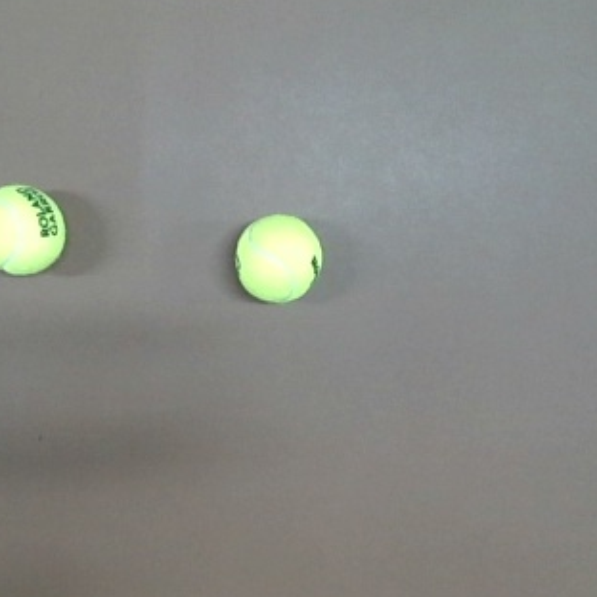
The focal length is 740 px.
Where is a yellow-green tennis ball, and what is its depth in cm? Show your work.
Pixel: (20, 222)
Edge pixels: (20, 186), (20, 274)
Apparent size = 274 − 186 = 88 px
True size ≈ 6.5 cm
Distance from the camera = focal length × true size / apparent size = 740 × 6.5 / 88 = 54.7 cm
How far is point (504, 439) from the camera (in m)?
0.645
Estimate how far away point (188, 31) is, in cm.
57.9
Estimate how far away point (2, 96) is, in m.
0.586
